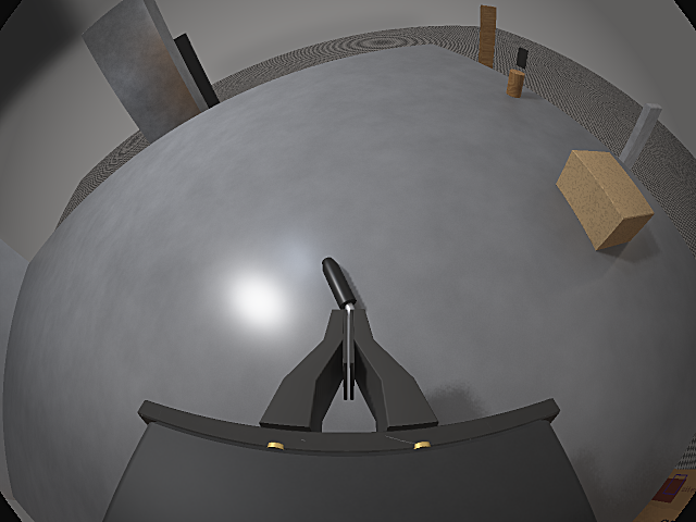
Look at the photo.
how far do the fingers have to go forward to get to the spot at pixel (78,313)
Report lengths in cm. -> 8.8 cm
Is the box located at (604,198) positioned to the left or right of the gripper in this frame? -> right
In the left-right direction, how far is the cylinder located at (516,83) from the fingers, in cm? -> 24.9 cm right
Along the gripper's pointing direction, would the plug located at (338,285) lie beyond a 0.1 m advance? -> no
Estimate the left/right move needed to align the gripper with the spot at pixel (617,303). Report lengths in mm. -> 216 mm right
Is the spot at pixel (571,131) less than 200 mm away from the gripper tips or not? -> no
